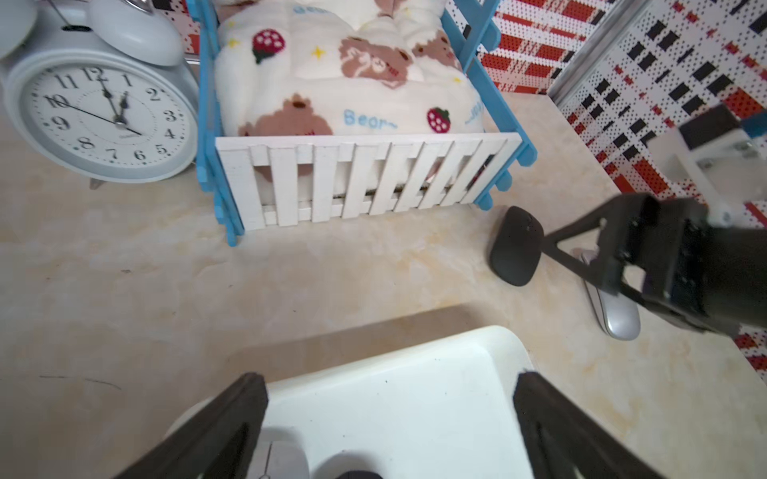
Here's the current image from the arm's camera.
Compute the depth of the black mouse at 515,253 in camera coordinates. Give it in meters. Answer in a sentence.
The distance between the lens and the black mouse at 515,253 is 0.327 m.

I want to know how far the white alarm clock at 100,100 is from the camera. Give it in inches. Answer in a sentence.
In this image, the depth of the white alarm clock at 100,100 is roughly 7.6 in.

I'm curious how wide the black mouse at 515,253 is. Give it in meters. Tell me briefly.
The black mouse at 515,253 is approximately 0.061 m in width.

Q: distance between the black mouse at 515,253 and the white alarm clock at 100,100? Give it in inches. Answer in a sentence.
The white alarm clock at 100,100 lies at a distance from the black mouse at 515,253 of about 15.9 in.

